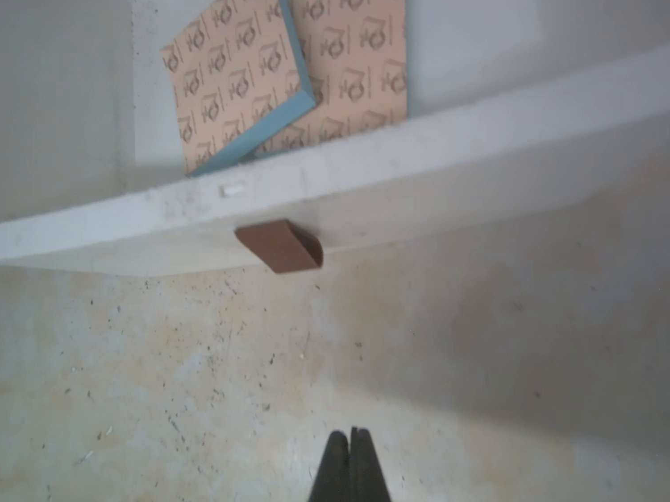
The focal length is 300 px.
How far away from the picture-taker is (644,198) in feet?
0.382

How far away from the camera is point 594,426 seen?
0.373ft

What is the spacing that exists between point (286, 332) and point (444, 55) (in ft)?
0.478

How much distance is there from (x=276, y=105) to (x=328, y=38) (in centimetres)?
4.0

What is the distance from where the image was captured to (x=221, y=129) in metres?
0.154

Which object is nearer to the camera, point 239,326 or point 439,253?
point 439,253

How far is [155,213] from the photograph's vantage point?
93 millimetres

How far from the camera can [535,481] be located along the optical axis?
0.118m

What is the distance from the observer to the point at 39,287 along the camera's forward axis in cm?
22.3

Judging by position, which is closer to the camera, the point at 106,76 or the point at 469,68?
the point at 469,68

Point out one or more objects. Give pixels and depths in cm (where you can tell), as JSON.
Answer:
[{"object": "brown tab handle", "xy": [280, 245], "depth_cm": 10.6}, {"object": "marbled tabletop", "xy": [159, 375], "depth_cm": 18.3}, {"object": "bottom drawer", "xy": [391, 186]}]

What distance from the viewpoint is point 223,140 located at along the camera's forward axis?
0.154 m

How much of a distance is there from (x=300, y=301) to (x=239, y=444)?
3.15 inches

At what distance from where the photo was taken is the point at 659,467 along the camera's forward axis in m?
0.106

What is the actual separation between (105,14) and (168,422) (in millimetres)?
218

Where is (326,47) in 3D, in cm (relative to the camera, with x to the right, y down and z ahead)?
(-0.4, -8.7, 14.1)

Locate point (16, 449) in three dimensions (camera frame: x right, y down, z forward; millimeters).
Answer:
(-219, 128, 214)

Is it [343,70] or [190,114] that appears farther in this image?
[190,114]
